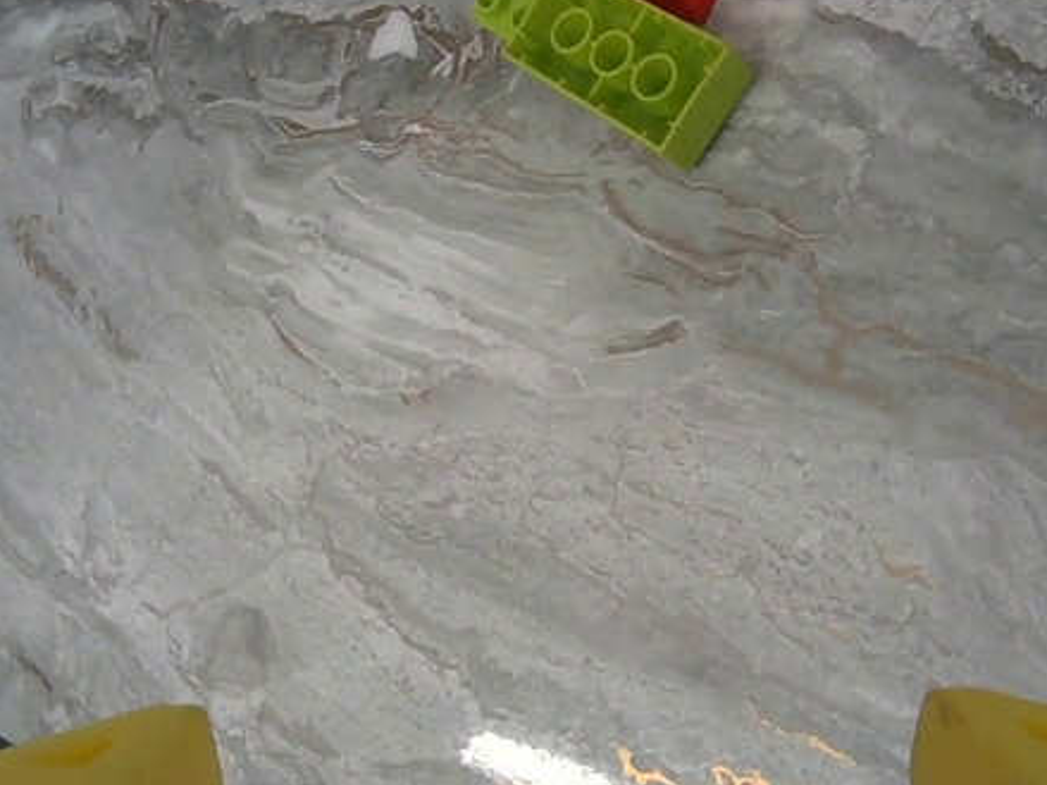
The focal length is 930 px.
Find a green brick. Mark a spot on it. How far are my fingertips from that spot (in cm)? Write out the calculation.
Where the fingertips would meet: pixel (564, 740), depth ≈ 9.3 cm
Green brick: pixel (637, 65), depth ≈ 24.8 cm
Ahead = object depth - fingertip depth = 24.8 - 9.3 = 15.5 cm
Right of the fingertips ≈ 2.1 cm
Down from the fingertips ≈ -12.1 cm
Distance = sqrt(ahead^2 + right^2 + down^2) = sqrt(15.5^2 + 2.1^2 + (-12.1)^2) = 19.8 cm
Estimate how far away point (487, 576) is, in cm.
27.8
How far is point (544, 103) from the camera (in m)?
0.288
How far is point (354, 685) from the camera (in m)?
0.298
